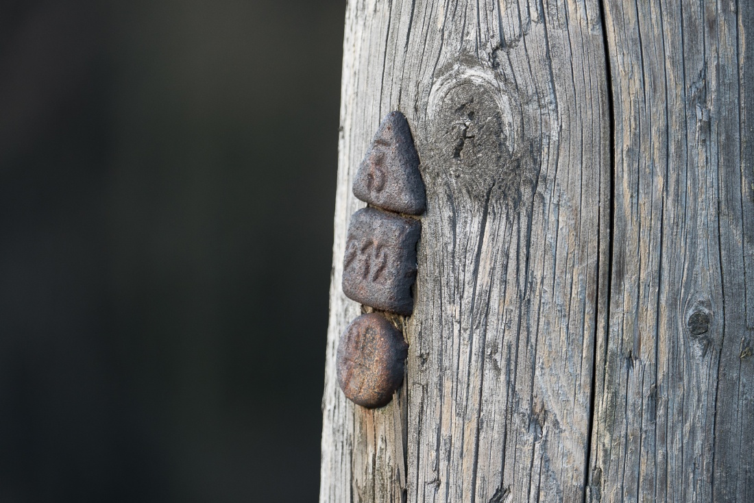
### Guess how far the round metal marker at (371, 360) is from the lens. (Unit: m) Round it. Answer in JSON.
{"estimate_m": 0.24}

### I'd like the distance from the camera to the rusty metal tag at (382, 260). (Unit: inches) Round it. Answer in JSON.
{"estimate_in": 9}

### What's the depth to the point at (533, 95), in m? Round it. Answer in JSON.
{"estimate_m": 0.22}

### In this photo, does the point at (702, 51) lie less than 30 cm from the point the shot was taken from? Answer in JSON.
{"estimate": true}

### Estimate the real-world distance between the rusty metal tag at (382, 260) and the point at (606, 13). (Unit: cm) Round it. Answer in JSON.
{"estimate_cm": 7}

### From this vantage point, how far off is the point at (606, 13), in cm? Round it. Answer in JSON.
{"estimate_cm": 22}

